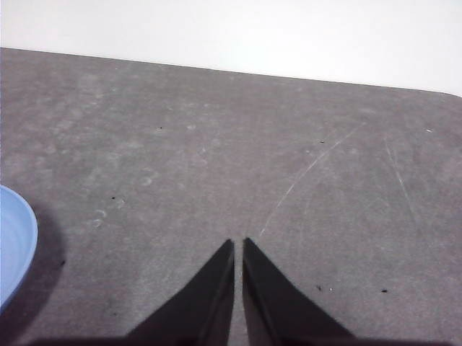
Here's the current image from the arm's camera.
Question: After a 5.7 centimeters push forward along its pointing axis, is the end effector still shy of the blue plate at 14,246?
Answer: Yes.

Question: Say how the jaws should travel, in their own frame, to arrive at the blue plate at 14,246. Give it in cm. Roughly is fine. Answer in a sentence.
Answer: The fingertips will meet the blue plate at 14,246 after a gripper-frame move of 17 centimeters to the left, 7 centimeters down and 11 centimeters forward.

